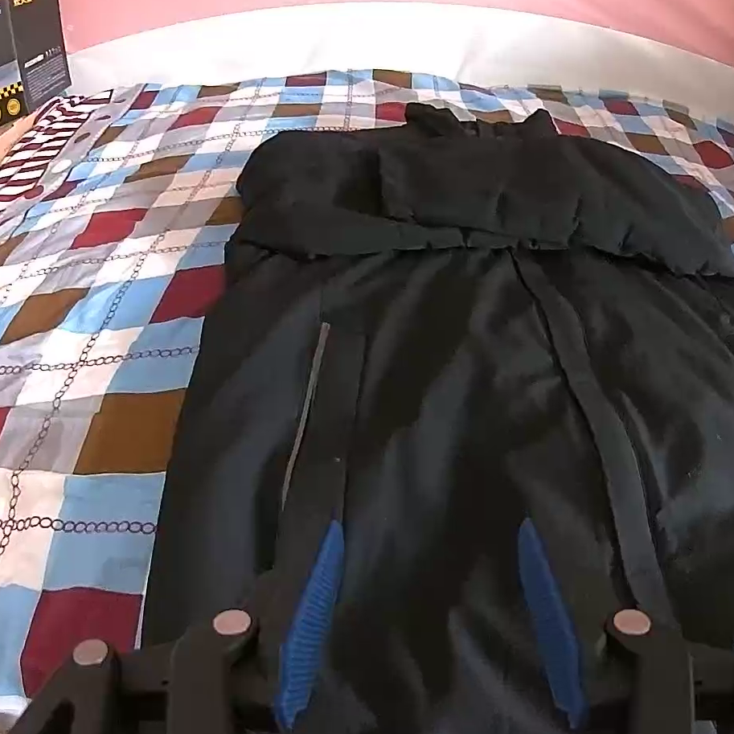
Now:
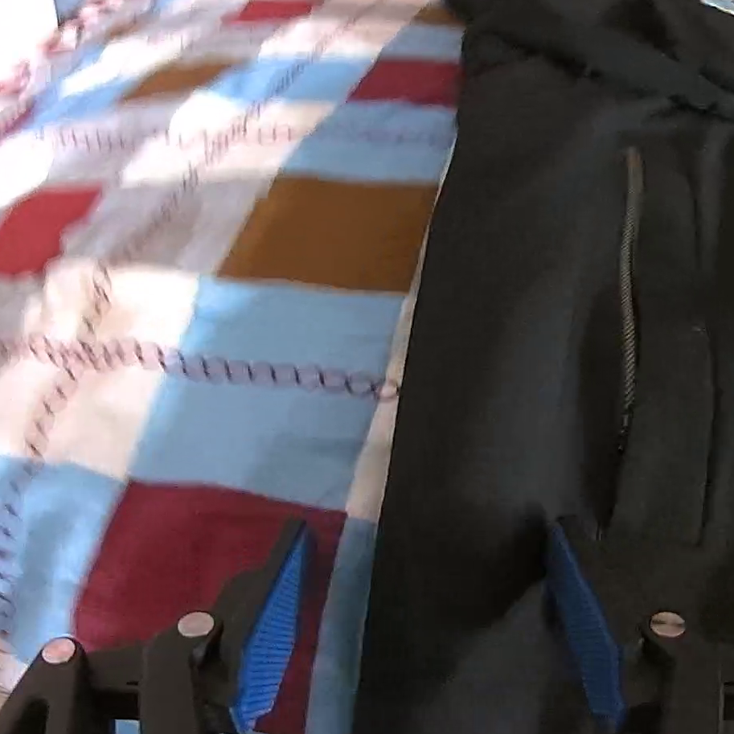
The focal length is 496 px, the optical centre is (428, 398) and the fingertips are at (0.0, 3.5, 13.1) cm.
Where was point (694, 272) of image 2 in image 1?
[352, 410]
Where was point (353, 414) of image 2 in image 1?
[144, 544]
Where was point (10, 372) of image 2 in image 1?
out of view
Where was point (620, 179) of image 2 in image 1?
[308, 355]
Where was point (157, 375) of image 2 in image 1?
[49, 532]
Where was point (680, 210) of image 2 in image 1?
[349, 367]
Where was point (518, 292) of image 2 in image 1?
[212, 464]
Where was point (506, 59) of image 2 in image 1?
[255, 262]
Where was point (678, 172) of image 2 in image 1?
[358, 332]
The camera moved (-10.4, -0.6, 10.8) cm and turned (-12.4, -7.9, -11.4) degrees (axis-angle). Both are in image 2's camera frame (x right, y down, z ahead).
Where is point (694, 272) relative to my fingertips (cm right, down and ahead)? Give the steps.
In image 1: (352, 410)
Lens distortion: too large to triangulate
Estimated depth ≈ 16.7 cm
Right of the camera ≈ 10.2 cm
Down from the camera ≈ -4.9 cm
From the fingertips = (right, down, depth) − fingertips = (10.2, -4.9, 16.7) − (0.0, 3.5, 13.1) = (10.2, -8.4, 3.6) cm
Between the fingers? no
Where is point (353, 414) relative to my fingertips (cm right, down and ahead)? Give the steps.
In image 1: (144, 544)
Lens distortion: too large to triangulate
Estimated depth ≈ 14.6 cm
Right of the camera = (x − centre x) × depth / focal length = (353 − 428) × 14.6 / 496 = -2.2 cm
Down from the camera = (y − centre y) × depth / focal length = (414 − 398) × 14.6 / 496 = 0.5 cm
From the fingertips = (right, down, depth) − fingertips = (-2.2, 0.5, 14.6) − (0.0, 3.5, 13.1) = (-2.2, -3.0, 1.5) cm
Between the fingers? no
